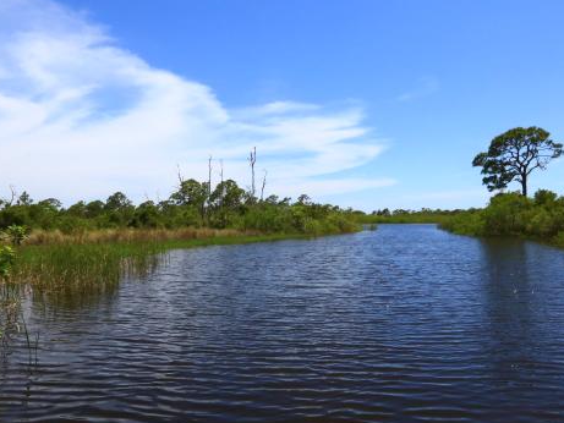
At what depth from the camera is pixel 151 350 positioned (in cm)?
1236

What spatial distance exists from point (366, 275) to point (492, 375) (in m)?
16.4

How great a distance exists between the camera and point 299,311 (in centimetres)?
1709

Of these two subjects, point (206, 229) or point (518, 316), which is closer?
point (518, 316)

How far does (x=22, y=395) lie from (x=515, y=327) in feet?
41.4

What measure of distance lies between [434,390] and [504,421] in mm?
1558

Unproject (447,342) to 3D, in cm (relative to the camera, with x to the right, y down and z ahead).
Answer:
(422, 338, 1250)

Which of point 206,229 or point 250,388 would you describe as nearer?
point 250,388

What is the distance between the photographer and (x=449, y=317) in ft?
50.5

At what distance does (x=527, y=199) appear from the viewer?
201ft

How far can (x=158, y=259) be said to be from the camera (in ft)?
112

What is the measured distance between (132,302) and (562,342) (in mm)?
14462

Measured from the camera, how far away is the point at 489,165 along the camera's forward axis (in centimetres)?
7560

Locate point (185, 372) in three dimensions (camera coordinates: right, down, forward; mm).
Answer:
(-2114, 3523, 10576)

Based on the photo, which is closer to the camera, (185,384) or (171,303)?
(185,384)

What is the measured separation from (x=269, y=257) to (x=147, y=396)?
28992 mm

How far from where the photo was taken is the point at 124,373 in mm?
10510

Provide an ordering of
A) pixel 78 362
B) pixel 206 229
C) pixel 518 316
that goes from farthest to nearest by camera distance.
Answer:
pixel 206 229 → pixel 518 316 → pixel 78 362

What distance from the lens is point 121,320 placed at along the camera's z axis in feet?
51.5

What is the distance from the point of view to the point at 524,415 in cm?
796

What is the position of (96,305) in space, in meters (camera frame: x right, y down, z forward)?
(-7.01, 3.55, 18.36)

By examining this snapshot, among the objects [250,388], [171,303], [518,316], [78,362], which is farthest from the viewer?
[171,303]

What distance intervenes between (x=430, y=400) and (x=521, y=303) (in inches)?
414
